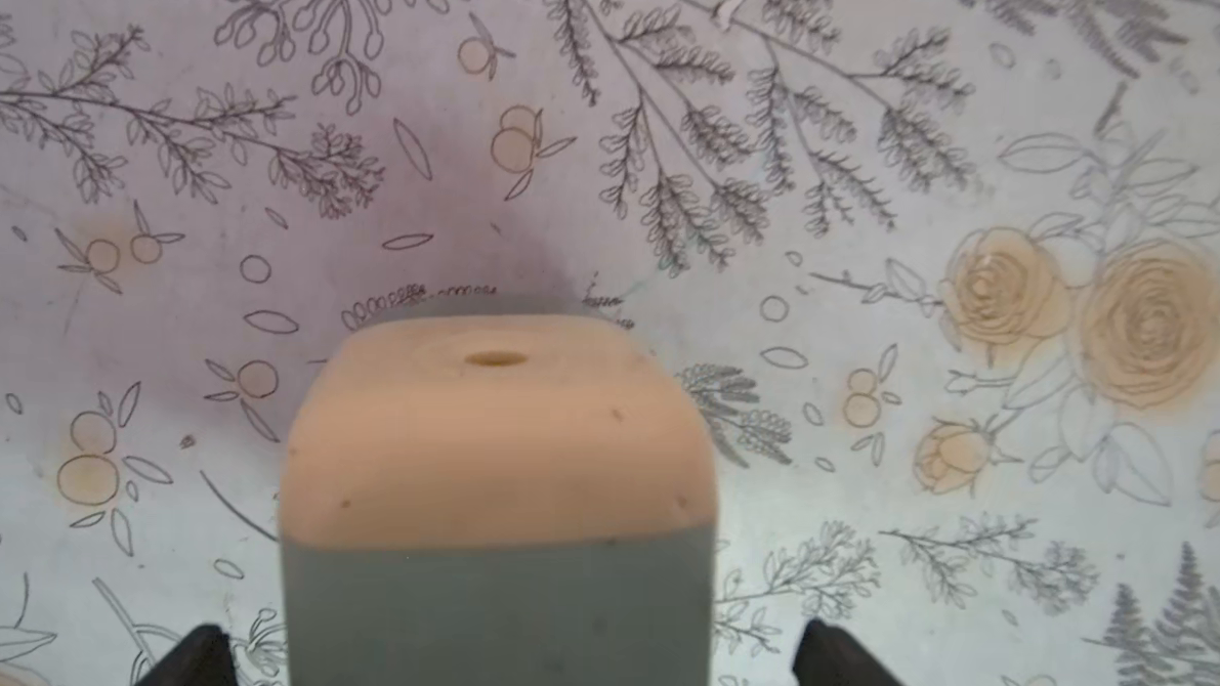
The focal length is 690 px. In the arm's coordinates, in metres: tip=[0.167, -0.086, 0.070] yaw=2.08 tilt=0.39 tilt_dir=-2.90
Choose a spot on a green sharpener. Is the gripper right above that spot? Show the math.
Green sharpener: pixel (496, 583)
Spot straight below the gripper: (526, 648)
Gap right in the image ≈ -0.005 m
Gap up in the image ≈ 0.018 m
Image right, in the arm's axes = (cos(yaw), sin(yaw)) = (cos(2.08), sin(2.08)) = (-0.487, 0.873)
Image up, in the arm's axes = (-sin(yaw), cos(yaw)) = (-0.873, -0.487)
Move = gap right × image right + gap up × image up = -0.005 × (-0.487, 0.873) + 0.018 × (-0.873, -0.487) = (-0.013, -0.013) m
New position = tip + move = (0.167, -0.086) + (-0.013, -0.013) = (0.154, -0.099) m
Distance to move = √((-0.013)² + (-0.013)²) = 0.018 m
Lined up (within 0.02 m)? 0.018 < 0.02, so yes
